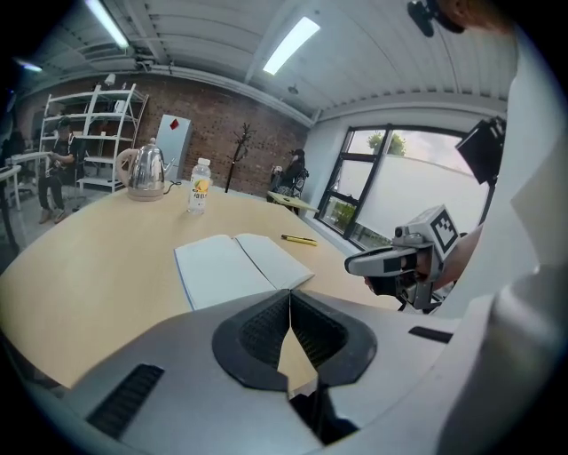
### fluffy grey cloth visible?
No.

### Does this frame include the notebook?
Yes.

